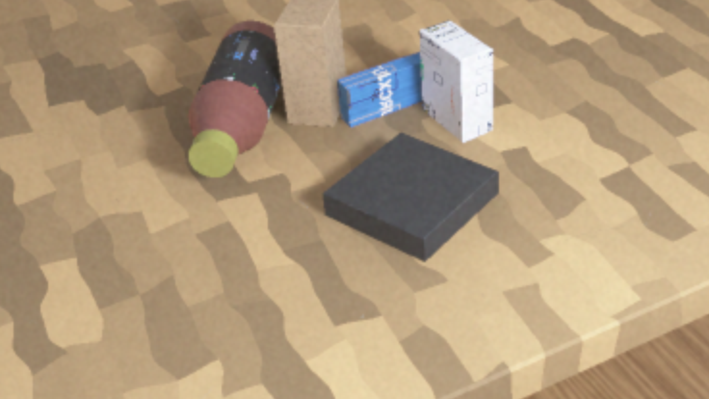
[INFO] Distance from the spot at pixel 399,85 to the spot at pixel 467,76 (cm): 7
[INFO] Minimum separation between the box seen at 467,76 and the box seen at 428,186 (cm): 3
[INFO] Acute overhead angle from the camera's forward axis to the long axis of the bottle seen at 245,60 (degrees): 11
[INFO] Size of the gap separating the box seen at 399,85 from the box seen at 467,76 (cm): 1
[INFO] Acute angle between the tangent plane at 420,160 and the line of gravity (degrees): 90
